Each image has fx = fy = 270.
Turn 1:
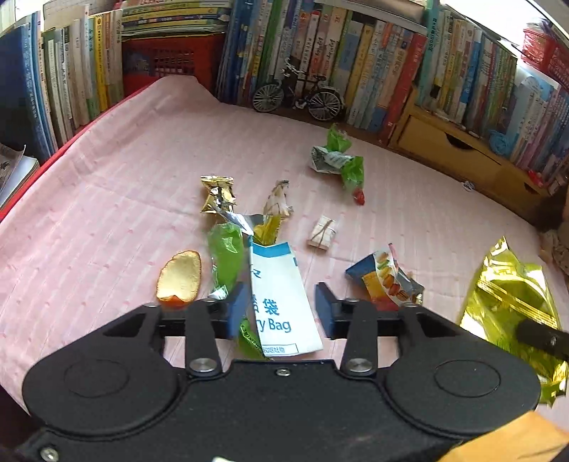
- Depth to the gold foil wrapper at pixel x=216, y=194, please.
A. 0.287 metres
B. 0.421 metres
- A
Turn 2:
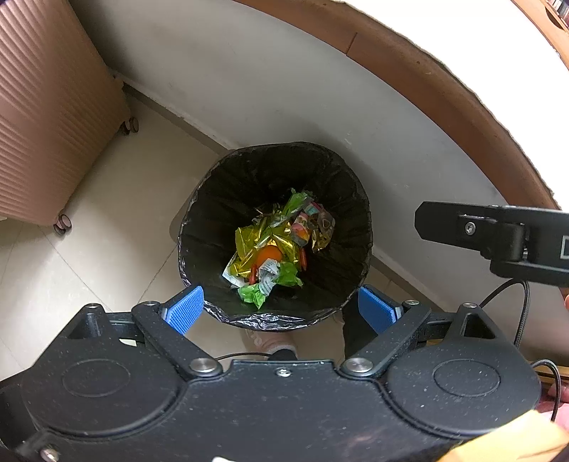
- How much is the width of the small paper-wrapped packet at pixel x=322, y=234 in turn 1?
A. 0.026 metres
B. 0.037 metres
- A
